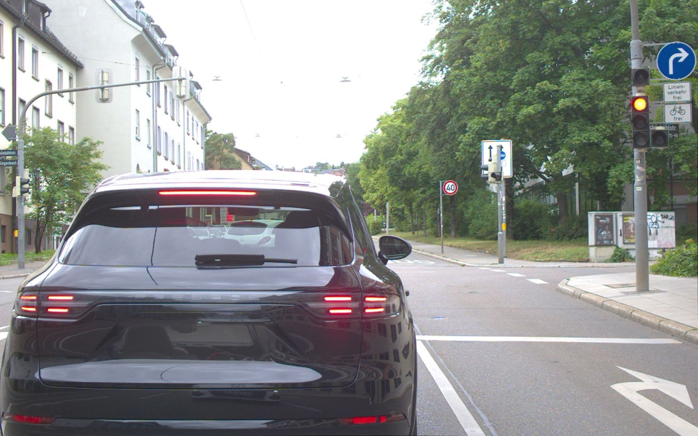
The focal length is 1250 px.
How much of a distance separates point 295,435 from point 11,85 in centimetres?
4933

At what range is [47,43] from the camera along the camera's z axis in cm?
5909

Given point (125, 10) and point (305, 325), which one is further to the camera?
point (125, 10)

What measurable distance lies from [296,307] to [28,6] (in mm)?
57149

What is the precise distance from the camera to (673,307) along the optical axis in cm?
1713

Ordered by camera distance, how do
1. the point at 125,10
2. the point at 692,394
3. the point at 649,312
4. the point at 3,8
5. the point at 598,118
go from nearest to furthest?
1. the point at 692,394
2. the point at 649,312
3. the point at 598,118
4. the point at 3,8
5. the point at 125,10

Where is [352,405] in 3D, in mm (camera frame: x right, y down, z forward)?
(25, 816, 5325)

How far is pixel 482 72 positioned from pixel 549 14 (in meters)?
3.86

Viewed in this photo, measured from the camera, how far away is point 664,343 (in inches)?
549

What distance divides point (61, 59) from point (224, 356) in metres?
58.8

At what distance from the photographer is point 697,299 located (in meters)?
17.9

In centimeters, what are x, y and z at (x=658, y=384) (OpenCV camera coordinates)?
(269, 146, 1072)

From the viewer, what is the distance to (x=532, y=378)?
1092 cm

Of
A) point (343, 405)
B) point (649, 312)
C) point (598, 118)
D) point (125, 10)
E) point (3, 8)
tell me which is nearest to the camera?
point (343, 405)

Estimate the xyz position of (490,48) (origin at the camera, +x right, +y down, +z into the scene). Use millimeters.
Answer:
(5411, -6168, 46953)

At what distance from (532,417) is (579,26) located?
1397 inches

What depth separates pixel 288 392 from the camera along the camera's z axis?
211 inches

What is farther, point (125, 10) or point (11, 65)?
point (125, 10)

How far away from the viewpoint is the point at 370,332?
5406mm

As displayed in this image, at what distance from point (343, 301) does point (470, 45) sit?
46565mm

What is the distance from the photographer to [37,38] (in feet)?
188

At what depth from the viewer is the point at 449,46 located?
176ft

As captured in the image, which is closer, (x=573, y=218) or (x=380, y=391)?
(x=380, y=391)
